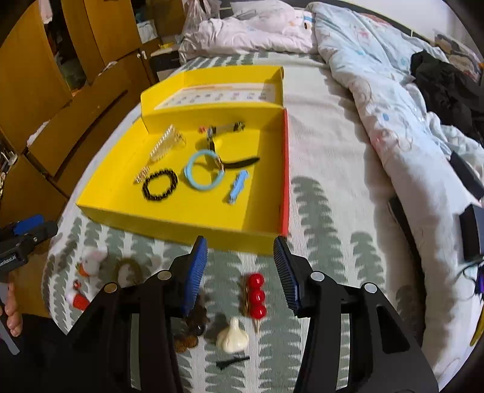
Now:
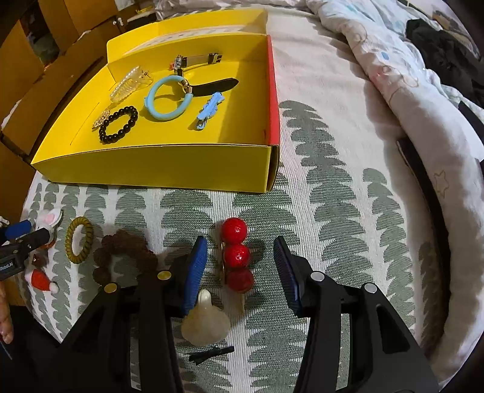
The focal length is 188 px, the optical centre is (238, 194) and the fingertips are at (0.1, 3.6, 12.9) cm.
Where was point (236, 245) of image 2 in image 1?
[256, 290]
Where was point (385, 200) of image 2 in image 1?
[367, 256]
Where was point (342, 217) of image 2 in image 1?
[330, 271]
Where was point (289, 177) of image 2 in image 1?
[294, 243]
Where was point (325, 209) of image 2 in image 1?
[318, 265]
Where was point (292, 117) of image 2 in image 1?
[300, 193]
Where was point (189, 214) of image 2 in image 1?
[224, 267]
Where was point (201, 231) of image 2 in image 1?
[232, 280]
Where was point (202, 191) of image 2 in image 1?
[233, 252]
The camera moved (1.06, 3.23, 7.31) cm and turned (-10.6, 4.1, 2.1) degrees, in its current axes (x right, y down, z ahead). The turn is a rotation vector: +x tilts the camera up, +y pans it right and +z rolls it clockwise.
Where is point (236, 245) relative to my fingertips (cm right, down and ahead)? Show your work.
In image 1: (256, 290)
Lens distortion: too large to triangulate
Estimated depth ≈ 12.8 cm
Right of the camera = (x − centre x) × depth / focal length = (236 − 238) × 12.8 / 188 = -0.1 cm
Down from the camera = (y − centre y) × depth / focal length = (245 − 194) × 12.8 / 188 = 3.5 cm
Offset = (right, down, depth) − fingertips = (-0.1, 3.5, 12.8) − (0.1, 3.6, 12.9) = (-0.2, -0.1, -0.1) cm
Between the fingers? yes
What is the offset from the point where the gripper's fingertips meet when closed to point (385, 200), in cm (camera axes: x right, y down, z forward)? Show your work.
In image 1: (367, 256)
Lens distortion: large, but it mostly cancels out here
Corrected for the turn = (367, 256) rotated by (10.6, -4.1, -2.1) degrees = (345, 213)
Disparity in x = 345 − 385 = -40 px
Pixels from centre = 345 − 238 = 107 px
Depth = (focal length × move right − pixels from centre × move ahead) / disparity = (188 × 1.06 − 107 × 7.31) / (-40) = (199.28 − 782.17) / (-40) = -582.89 / (-40) = 14.6 cm
Right of the camera ≈ 14.7 cm
Down from the camera ≈ 0.7 cm
Offset = (right, down, depth) − fingertips = (14.7, 0.7, 14.6) − (0.1, 3.6, 12.9) = (14.6, -2.9, 1.7) cm
Between the fingers? no
